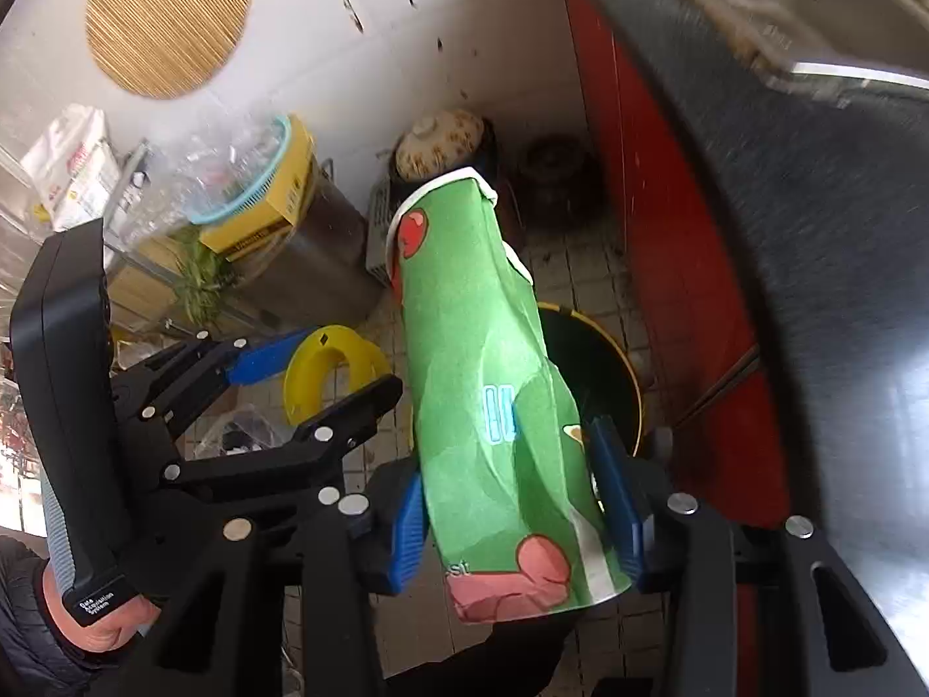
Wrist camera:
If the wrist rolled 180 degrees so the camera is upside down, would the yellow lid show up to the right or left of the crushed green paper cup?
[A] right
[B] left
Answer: [A] right
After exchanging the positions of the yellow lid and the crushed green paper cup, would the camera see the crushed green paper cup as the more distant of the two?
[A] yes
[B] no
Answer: [A] yes
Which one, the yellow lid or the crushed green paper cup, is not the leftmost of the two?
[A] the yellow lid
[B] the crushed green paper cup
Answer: [B] the crushed green paper cup
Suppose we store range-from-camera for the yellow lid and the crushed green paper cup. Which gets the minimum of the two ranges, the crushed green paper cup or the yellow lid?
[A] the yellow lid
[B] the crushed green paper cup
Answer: [B] the crushed green paper cup
